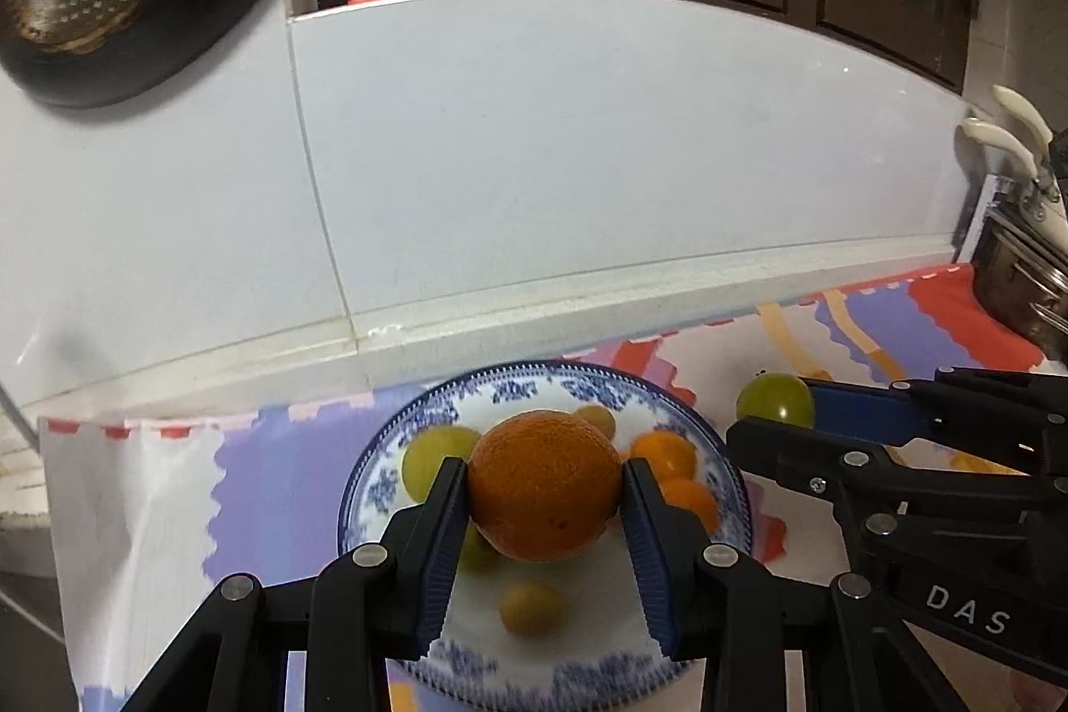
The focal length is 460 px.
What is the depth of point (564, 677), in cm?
16.1
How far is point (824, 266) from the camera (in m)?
0.363
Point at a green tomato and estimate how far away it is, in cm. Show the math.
Location: (438, 443)
Endpoints: (403, 484), (463, 426)
Span in pixels = sqrt((463 - 403)**2 + (484 - 426)**2) = 83 px
Actual span ~ 4.2 cm
Depth = focal length * actual span / span in pixels = 460 * 4.2 / 83 = 23.3 cm
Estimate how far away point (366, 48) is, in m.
0.181
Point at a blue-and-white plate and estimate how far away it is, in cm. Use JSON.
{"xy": [601, 660], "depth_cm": 16.7}
